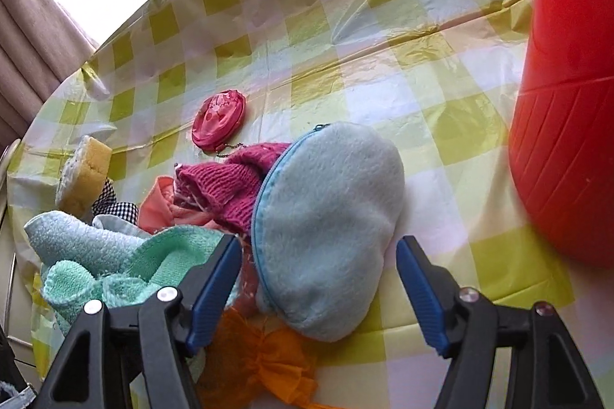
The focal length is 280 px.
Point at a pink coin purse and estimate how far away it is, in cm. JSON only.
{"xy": [220, 119], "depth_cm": 27.7}
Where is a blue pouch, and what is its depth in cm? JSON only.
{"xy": [329, 230], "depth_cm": 12.5}
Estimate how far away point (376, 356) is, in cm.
12.2
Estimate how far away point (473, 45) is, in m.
0.216
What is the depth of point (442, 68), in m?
0.217
